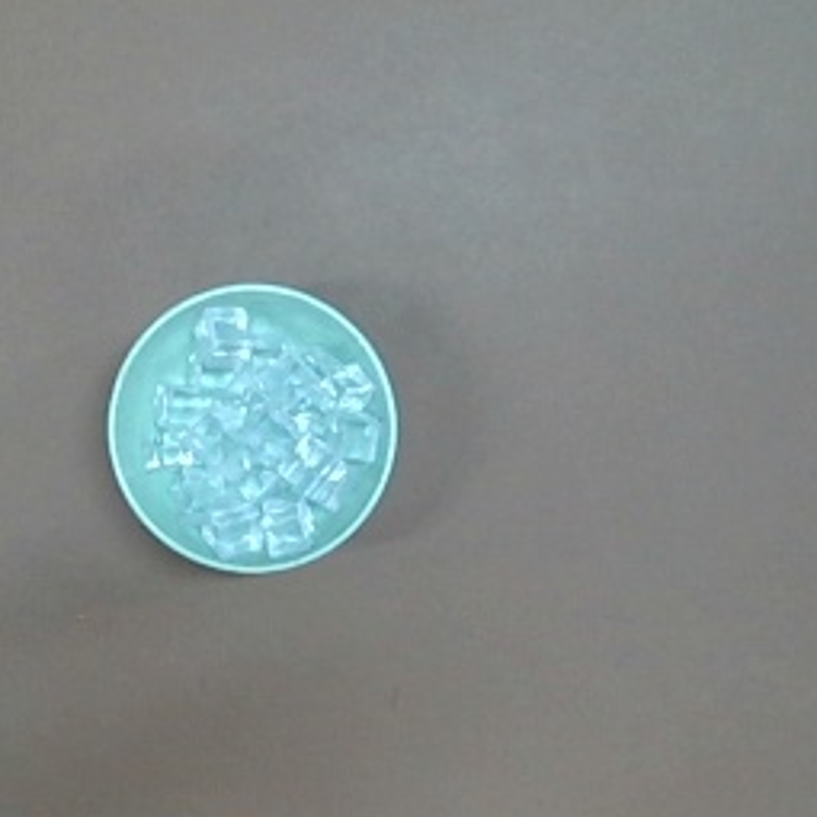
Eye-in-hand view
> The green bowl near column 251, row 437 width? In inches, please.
5.4 inches
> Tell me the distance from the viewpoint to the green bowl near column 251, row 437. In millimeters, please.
594 millimeters
